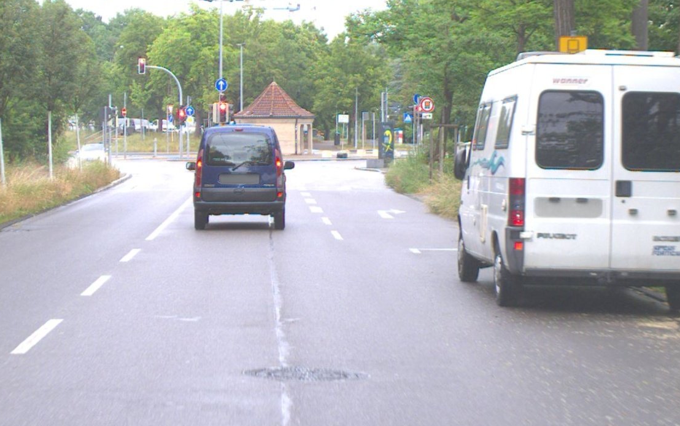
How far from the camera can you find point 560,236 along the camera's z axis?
19958mm

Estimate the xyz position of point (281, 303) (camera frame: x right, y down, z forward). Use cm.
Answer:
(-56, 86, 2016)

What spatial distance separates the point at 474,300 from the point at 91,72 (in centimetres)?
3590

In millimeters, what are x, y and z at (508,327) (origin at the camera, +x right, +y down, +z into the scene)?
(1455, 983, 18243)

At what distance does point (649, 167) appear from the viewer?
20136mm

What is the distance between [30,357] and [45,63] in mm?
31676

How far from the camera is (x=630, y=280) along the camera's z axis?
19863 millimetres

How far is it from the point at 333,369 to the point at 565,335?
12.1ft

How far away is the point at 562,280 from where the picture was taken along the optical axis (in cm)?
2023

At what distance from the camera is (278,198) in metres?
36.1

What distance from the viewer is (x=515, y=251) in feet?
69.5

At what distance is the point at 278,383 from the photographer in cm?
1354

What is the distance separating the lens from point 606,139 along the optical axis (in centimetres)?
1993

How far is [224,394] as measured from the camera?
13172 mm

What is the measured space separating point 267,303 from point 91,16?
3720cm

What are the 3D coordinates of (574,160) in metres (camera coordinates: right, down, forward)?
(2.22, -0.49, 19.90)

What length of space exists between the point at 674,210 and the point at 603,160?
0.82 meters

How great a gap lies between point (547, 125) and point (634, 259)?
1507mm
